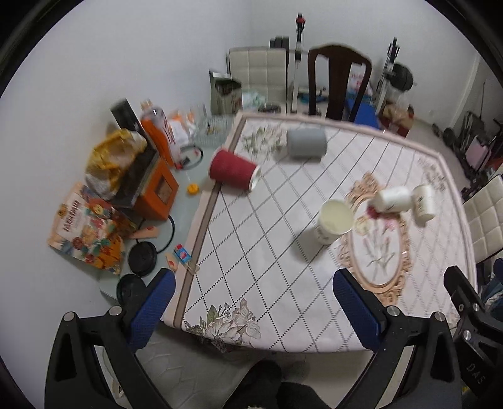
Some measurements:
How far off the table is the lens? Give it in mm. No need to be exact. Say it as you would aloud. Four hundred two millimetres.
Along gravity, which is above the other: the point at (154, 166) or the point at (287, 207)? The point at (154, 166).
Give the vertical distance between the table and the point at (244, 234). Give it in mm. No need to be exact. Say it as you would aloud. Zero millimetres.
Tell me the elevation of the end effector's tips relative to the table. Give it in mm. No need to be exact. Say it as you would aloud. Two hundred seventy-one millimetres.
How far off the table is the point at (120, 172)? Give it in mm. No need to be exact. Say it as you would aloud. One hundred thirty-one millimetres.
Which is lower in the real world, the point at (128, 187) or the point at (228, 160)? The point at (228, 160).
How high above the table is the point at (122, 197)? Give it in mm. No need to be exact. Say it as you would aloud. One hundred twenty-nine millimetres.
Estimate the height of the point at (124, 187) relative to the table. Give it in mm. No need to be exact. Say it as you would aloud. One hundred twenty-eight millimetres.
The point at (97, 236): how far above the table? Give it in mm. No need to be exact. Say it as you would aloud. One hundred seven millimetres.
